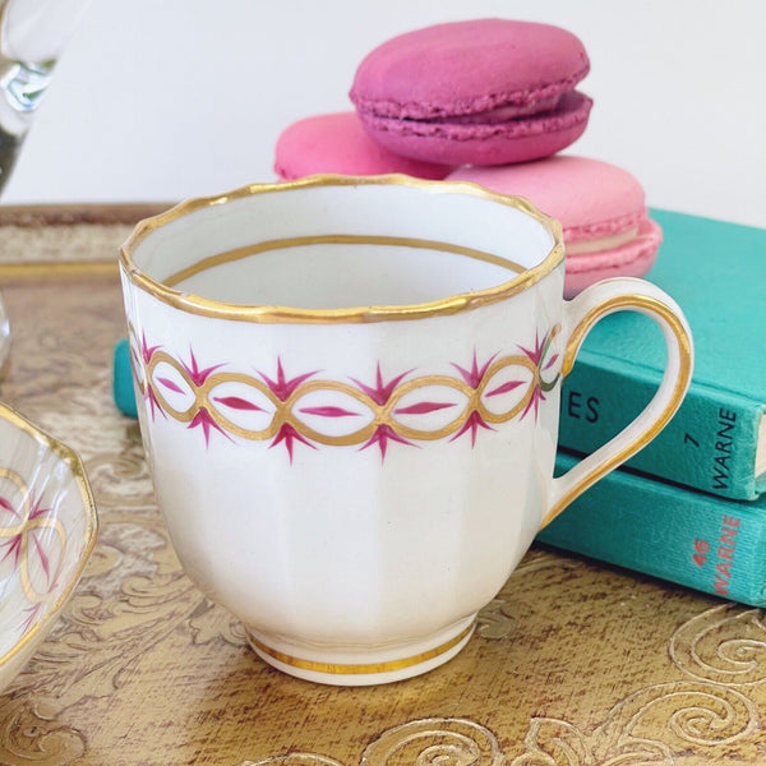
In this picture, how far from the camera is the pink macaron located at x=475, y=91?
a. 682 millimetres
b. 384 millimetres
b
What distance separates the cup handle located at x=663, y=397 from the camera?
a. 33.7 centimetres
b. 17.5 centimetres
a
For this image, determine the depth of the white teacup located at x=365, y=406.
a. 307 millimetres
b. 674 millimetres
a
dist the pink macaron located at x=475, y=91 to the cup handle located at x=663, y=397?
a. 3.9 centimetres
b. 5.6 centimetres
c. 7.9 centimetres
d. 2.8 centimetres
c
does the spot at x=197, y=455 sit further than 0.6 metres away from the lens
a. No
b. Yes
a
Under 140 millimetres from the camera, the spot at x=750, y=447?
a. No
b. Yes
a
